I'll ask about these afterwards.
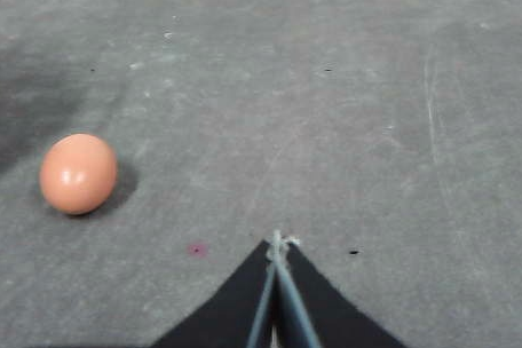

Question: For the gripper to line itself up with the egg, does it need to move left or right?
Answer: left

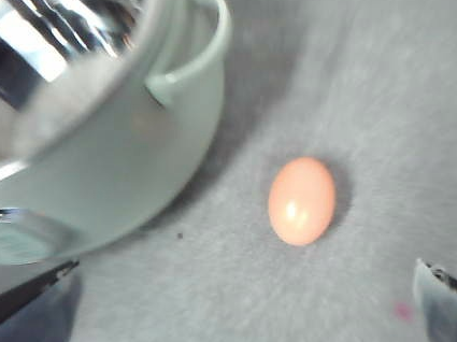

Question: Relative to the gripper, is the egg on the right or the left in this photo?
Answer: right

